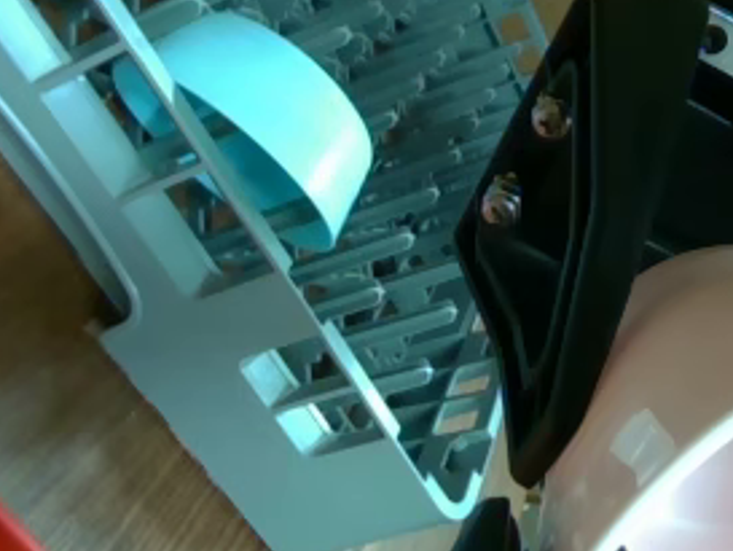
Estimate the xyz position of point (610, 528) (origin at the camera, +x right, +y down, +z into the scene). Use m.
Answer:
(0.019, 0.019, 0.066)

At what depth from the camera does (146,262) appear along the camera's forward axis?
38.5 centimetres

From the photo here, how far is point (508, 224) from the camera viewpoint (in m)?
0.154

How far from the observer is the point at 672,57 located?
121 millimetres

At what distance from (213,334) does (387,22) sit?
34.8 centimetres

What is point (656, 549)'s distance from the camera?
4.70 inches

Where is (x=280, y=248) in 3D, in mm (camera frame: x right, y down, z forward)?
(-33, -11, 367)

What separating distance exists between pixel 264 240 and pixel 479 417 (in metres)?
0.197

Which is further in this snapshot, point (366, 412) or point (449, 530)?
point (449, 530)

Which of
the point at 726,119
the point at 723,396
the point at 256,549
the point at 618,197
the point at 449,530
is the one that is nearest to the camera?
the point at 723,396

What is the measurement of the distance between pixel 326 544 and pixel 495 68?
42.1cm

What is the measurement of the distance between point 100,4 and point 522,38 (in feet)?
1.693

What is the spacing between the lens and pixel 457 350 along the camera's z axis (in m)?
0.545

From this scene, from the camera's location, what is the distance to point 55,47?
351 millimetres

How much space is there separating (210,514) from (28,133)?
0.195 m

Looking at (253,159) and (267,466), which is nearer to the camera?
(253,159)

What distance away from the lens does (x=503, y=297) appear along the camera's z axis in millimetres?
142

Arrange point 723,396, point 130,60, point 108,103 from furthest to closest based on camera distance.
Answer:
1. point 108,103
2. point 130,60
3. point 723,396

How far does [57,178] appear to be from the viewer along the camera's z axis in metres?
0.374

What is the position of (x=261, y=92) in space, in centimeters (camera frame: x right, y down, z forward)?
(-3.9, -7.1, 34.8)

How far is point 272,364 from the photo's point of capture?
0.406 m

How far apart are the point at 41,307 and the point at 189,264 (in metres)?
0.065

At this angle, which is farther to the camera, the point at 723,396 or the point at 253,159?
the point at 253,159
